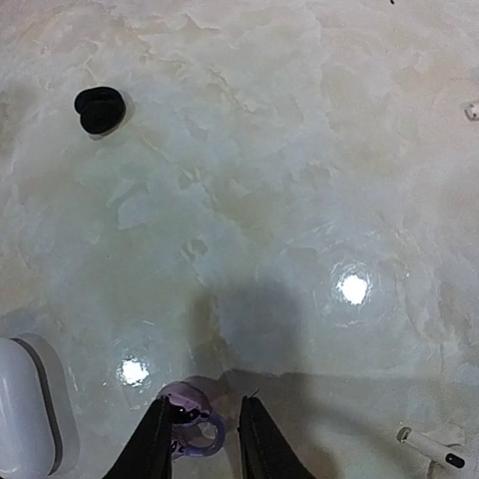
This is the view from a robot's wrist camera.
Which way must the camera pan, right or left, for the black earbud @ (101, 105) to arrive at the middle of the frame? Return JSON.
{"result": "left"}

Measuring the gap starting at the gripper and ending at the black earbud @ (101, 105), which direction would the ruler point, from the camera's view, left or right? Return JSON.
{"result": "left"}

